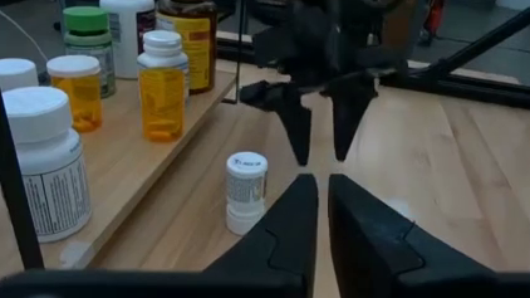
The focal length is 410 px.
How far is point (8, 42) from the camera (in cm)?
297.3
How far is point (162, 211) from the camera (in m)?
0.38
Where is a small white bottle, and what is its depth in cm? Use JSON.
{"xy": [246, 187], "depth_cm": 34.0}
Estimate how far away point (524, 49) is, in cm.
346.8
